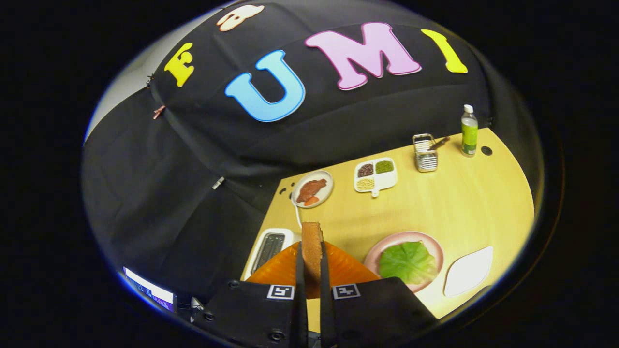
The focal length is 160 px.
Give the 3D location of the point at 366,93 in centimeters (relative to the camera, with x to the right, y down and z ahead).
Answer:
(19.2, -36.7, 47.6)

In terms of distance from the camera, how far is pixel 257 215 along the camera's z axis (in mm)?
1050

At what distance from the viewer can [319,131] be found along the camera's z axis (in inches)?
25.68

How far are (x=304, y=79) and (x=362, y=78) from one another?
21.3 cm

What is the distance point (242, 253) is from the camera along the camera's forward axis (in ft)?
2.738

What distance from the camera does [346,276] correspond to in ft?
0.269

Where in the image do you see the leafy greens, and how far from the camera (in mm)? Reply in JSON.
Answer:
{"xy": [407, 262], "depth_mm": 261}

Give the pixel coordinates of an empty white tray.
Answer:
(468,270)

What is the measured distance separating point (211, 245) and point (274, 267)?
90.8cm

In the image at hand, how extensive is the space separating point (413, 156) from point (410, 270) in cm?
46.2

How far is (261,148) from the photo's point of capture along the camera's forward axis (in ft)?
2.586

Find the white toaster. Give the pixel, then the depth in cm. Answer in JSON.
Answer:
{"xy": [268, 249], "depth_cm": 35.4}

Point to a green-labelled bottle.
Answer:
(468, 130)

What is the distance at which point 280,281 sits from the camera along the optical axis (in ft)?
0.251

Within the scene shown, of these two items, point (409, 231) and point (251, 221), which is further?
point (251, 221)

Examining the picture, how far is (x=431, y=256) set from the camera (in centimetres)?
24.2

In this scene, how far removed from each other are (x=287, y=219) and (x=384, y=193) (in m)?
0.400

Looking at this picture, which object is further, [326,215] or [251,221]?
[251,221]

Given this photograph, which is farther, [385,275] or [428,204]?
[428,204]

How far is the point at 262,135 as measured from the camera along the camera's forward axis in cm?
71.8

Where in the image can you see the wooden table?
[460,208]

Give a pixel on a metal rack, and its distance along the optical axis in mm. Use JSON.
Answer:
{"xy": [425, 153], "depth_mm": 405}

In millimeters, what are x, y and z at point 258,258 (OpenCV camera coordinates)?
(-142, 231, 343)
